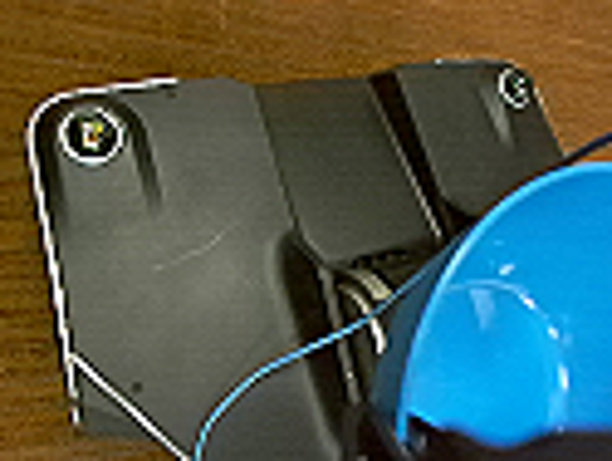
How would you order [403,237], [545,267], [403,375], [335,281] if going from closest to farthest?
[403,375] < [545,267] < [335,281] < [403,237]

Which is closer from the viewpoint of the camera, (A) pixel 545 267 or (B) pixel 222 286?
(A) pixel 545 267

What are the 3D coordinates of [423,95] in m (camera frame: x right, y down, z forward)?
(0.151, -0.173, 0.571)

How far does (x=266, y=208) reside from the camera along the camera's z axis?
0.46 metres

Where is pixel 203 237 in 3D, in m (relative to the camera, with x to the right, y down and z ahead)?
(-0.100, 0.007, 0.432)

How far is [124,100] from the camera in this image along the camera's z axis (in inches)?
17.46

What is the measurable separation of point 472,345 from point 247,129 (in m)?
0.36

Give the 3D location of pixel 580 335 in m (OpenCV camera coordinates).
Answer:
(0.120, 0.046, 0.195)

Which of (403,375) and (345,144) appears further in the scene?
(345,144)

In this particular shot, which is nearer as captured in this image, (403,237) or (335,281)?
(335,281)

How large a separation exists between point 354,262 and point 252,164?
0.15m

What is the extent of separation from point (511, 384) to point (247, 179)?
328 mm

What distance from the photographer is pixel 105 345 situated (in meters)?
0.38

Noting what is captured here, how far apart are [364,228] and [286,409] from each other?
0.22 metres

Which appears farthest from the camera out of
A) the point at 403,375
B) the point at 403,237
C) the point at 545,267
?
the point at 403,237

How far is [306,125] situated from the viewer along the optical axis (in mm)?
552

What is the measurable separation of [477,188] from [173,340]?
0.40 metres

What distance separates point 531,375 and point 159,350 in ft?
1.00

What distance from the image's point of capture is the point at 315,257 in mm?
420

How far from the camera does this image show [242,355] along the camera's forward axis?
0.41 meters

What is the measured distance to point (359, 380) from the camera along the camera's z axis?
0.39 meters

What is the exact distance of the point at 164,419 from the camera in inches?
14.95

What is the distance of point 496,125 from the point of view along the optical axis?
1.957 feet
